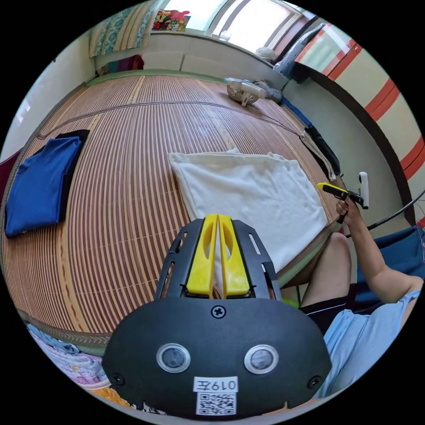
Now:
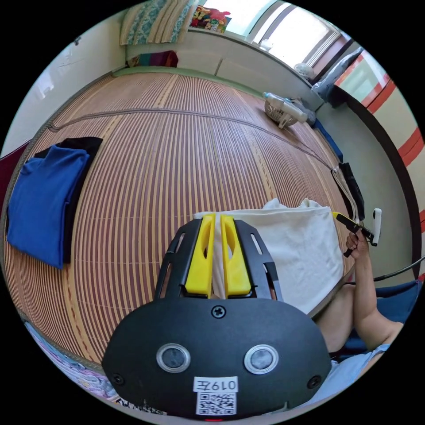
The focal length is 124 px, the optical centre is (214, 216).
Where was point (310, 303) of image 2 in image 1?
[296, 244]
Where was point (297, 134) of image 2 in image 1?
[261, 109]
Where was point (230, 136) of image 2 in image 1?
[194, 114]
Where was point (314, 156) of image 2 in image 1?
[279, 125]
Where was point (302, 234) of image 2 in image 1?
[269, 177]
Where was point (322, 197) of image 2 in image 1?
[289, 155]
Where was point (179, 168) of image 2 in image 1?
[154, 138]
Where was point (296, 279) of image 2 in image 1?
[273, 215]
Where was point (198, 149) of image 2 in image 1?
[167, 125]
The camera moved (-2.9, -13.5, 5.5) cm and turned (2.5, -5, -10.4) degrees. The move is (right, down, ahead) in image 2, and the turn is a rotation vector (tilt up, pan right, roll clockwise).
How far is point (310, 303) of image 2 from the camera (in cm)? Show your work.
In image 1: (296, 244)
Lens distortion: too large to triangulate
Depth by eye ≈ 27.9 cm
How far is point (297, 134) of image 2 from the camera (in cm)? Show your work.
In image 1: (261, 109)
Lens distortion: too large to triangulate
Depth by eye ≈ 72.8 cm
